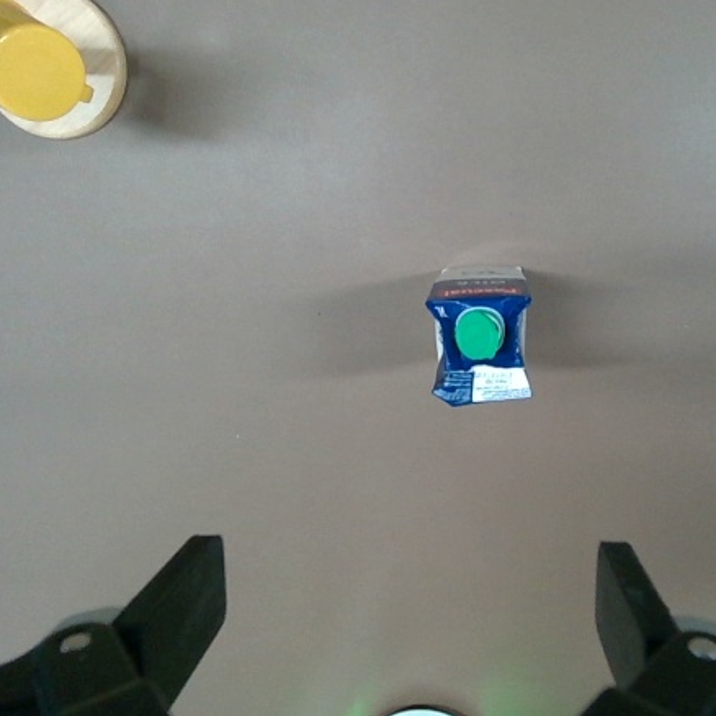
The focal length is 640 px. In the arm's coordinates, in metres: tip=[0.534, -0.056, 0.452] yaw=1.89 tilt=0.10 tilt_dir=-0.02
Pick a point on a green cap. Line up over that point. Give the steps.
Green cap: at (481, 326)
Where the gripper would land: (448, 359)
Error right in the image: about 0.023 m
Error up in the image: about 0.024 m
Image right, in the arm's axes = (cos(yaw), sin(yaw)) = (cos(1.89), sin(1.89)) = (-0.314, 0.949)
Image up, in the arm's axes = (-sin(yaw), cos(yaw)) = (-0.949, -0.314)
Move = error right * image right + error up * image up = 0.023 * (-0.314, 0.949) + 0.024 * (-0.949, -0.314) = (-0.030, 0.014) m
New position = tip + move = (0.534, -0.056) + (-0.030, 0.014) = (0.504, -0.042) m
Distance to move = sqrt((-0.030)^2 + 0.014^2) = 0.033 m
Already lined up (within 0.02 m)? 0.033 >= 0.02, so no
